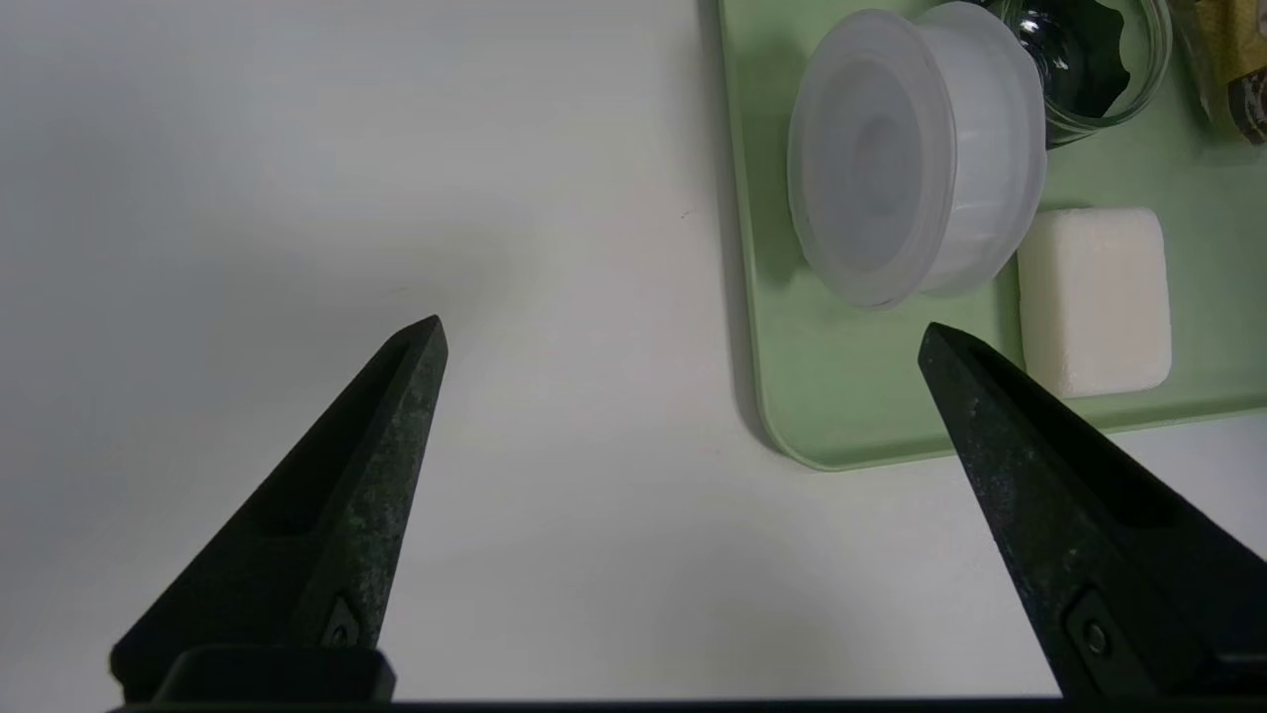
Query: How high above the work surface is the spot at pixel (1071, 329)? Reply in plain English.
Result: Its height is 3.0 centimeters.
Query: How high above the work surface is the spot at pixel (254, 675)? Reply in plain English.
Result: Its height is 21.1 centimeters.
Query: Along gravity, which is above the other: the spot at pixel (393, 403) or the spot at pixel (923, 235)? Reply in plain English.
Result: The spot at pixel (393, 403) is higher.
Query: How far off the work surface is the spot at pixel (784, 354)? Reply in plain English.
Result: Its height is 0.0 centimeters.
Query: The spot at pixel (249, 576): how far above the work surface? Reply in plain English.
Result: It's 19.8 centimeters up.
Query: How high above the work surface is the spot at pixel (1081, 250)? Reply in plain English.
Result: It's 3.0 centimeters up.
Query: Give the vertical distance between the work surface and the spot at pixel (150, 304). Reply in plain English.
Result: It's 0.0 centimeters up.
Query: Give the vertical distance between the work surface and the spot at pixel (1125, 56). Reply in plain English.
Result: It's 3.8 centimeters up.
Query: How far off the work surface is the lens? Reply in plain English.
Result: The camera is at 27.3 centimeters.
